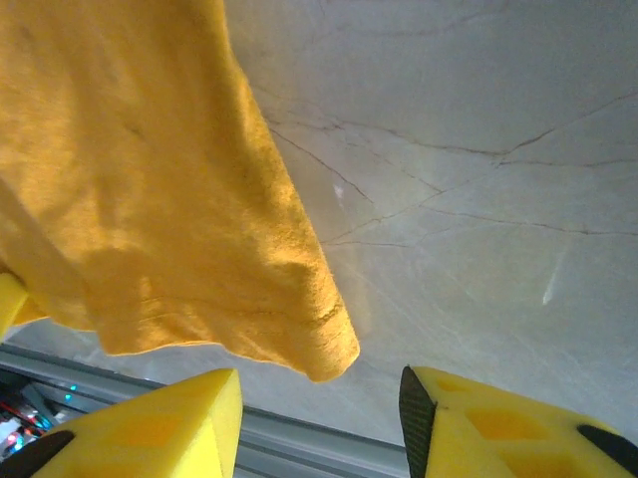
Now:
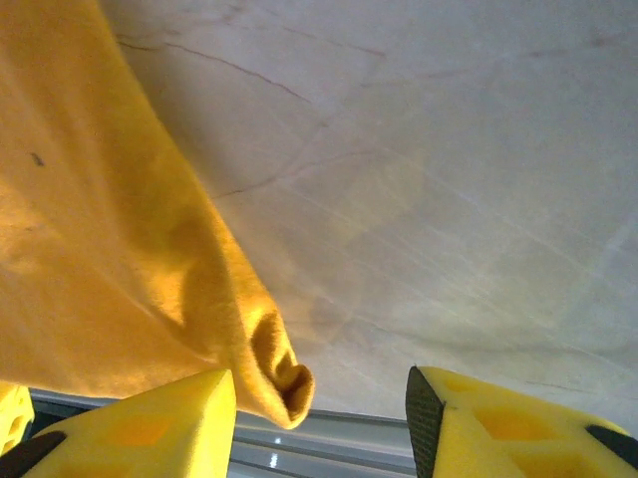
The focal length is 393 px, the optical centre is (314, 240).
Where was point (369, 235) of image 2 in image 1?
[387, 301]
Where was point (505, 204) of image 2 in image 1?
[498, 306]
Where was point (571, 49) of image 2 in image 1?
[568, 229]
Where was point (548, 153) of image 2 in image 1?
[536, 283]
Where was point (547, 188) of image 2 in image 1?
[530, 304]
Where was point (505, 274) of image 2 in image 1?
[484, 350]
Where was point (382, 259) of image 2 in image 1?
[392, 319]
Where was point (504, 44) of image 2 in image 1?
[527, 213]
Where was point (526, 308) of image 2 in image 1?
[492, 375]
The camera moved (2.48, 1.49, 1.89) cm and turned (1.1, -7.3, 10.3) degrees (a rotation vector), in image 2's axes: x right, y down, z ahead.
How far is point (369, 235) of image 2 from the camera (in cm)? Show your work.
In image 1: (387, 301)
Lens distortion: small
Without the rotation = (387, 301) rotated by (-1.1, 7.3, -10.3) degrees = (451, 292)
Shift in x = 451 − 369 = 82 px
Pixels from centre = 451 − 314 = 137 px
Depth = (focal length × move right − pixels from centre × move ahead) ÷ shift = (393 × 2.48 − 137 × 1.89) ÷ 82 = (974.64 − 258.93) ÷ 82 = 715.71 ÷ 82 = 8.7 cm
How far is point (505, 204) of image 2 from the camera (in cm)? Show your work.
In image 1: (498, 306)
Lens distortion: small
Without the rotation = (498, 306) rotated by (-1.1, 7.3, -10.3) degrees = (574, 278)
Shift in y = 278 − 204 = 74 px
Pixels from centre = 278 − 240 = 38 px
Depth = (focal length × move down − pixels from centre × move ahead) ÷ shift = (393 × 1.49 − 38 × 1.89) ÷ 74 = (585.57 − 71.82) ÷ 74 = 513.75 ÷ 74 = 6.9 cm
